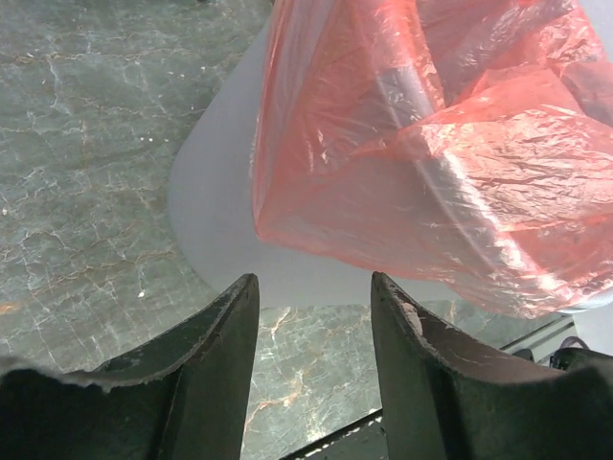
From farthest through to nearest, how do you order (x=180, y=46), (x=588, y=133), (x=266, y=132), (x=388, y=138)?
(x=180, y=46)
(x=266, y=132)
(x=588, y=133)
(x=388, y=138)

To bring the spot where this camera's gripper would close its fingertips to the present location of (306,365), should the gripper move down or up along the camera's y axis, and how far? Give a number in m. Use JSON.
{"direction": "down", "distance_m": 0.111}

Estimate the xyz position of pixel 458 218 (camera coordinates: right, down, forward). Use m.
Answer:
(0.050, -0.004, 0.134)

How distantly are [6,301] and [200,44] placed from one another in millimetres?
283

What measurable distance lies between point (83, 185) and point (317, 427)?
0.292 m

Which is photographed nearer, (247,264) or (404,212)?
(404,212)

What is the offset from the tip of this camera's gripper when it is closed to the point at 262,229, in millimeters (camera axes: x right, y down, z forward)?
(-23, -19, 48)

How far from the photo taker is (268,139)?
0.179 metres

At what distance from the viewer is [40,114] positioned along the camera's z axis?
31.1 centimetres

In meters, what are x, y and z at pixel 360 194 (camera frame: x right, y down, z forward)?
(0.020, -0.013, 0.149)

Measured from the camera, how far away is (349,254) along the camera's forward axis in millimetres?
177

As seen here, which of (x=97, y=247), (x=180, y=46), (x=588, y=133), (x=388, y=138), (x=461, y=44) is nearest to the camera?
(x=388, y=138)

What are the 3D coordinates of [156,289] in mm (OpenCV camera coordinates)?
(-119, 47, 331)

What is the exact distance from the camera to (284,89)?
16.7 centimetres

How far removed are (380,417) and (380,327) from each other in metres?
0.360

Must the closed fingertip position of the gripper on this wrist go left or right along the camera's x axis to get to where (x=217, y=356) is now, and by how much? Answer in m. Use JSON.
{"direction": "left", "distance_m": 0.021}

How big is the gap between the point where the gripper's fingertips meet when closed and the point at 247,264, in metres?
0.144

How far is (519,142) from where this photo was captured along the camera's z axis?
5.44 inches

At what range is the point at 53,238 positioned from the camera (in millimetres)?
297

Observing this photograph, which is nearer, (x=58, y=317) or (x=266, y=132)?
(x=266, y=132)

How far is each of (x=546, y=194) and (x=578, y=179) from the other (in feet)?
0.056

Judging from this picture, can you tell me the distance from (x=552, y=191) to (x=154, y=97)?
0.332 metres

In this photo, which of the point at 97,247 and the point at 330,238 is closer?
the point at 330,238

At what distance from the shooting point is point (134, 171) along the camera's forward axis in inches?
13.50

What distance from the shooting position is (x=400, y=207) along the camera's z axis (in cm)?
14.2

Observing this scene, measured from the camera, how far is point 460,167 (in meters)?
0.128

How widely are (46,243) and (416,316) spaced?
0.286 meters
